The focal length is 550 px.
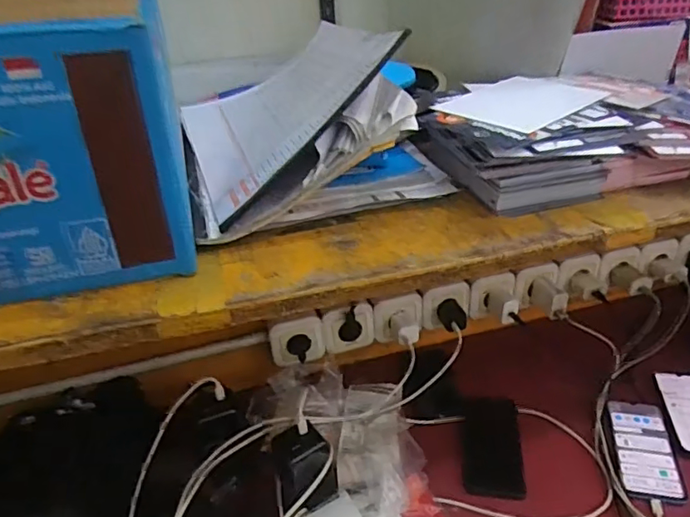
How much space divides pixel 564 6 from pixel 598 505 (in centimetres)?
59.0

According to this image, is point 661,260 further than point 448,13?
Yes

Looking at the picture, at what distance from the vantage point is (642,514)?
2.223 ft

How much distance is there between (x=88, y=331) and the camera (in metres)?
0.356

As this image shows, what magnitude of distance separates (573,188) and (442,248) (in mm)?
157

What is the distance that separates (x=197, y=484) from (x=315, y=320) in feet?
0.983

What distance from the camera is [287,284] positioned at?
1.309ft

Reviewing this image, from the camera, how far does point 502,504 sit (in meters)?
0.694

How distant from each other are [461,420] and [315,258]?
0.495 meters

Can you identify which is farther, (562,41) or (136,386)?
(136,386)

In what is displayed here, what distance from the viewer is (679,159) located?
499mm

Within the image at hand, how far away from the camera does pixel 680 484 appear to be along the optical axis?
712mm

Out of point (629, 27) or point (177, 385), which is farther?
point (177, 385)

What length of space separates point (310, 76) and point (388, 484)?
0.450m

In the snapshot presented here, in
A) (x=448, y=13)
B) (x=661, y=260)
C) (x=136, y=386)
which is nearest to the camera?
(x=448, y=13)

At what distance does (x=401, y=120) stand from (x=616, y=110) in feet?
0.704

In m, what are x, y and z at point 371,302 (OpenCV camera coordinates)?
(0.041, 0.068, 0.866)

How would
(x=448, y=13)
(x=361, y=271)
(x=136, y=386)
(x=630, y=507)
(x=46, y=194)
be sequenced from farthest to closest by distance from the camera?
1. (x=136, y=386)
2. (x=630, y=507)
3. (x=448, y=13)
4. (x=361, y=271)
5. (x=46, y=194)

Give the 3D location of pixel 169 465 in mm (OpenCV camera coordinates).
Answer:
(-205, 241, 645)

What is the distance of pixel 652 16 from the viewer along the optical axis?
65.9cm

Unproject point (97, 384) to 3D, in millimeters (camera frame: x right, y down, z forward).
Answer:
(-350, 178, 785)

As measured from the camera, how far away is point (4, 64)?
0.309 meters

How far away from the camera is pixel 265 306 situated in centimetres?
38.8
